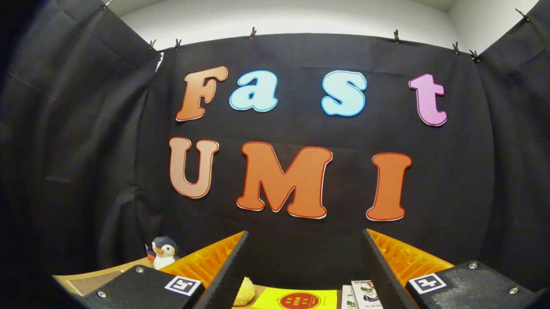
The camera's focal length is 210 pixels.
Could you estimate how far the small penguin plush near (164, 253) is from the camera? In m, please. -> Looks like 0.643 m.
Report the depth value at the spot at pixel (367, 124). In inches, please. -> I'd estimate 32.0 in.
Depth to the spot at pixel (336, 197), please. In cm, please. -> Close to 78.8 cm.
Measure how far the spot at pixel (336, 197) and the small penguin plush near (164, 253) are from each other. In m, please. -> It's about 0.709 m.
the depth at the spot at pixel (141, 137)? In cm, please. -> The camera is 111.4 cm from the spot at pixel (141, 137).
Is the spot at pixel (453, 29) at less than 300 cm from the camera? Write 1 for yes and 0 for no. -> 1
